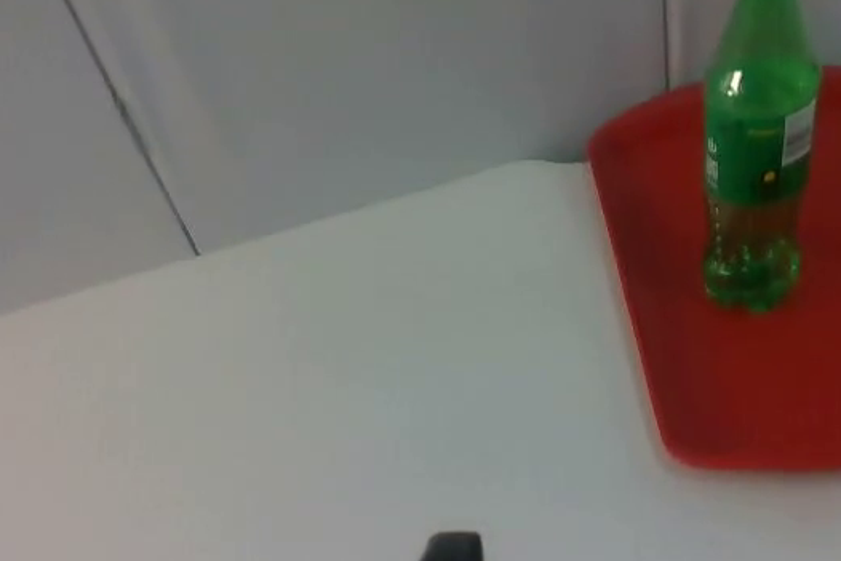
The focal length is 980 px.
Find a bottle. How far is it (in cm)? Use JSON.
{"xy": [763, 79], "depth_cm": 51.8}
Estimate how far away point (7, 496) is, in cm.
62.2
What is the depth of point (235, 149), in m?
0.709
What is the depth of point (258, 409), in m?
0.644
